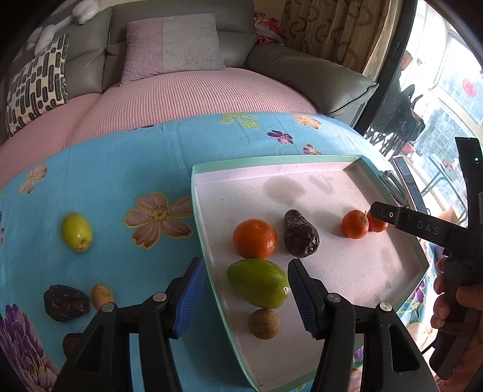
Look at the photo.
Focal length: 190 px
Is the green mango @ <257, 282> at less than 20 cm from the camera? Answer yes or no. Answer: Yes
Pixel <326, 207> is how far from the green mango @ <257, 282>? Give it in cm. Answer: Roughly 15.0 cm
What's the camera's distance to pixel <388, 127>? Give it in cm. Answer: Roughly 91.5 cm
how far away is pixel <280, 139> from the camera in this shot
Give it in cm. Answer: Roughly 30.6 cm
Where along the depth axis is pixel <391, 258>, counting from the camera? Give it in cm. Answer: Roughly 19.7 cm
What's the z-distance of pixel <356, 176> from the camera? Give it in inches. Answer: Roughly 11.3 in
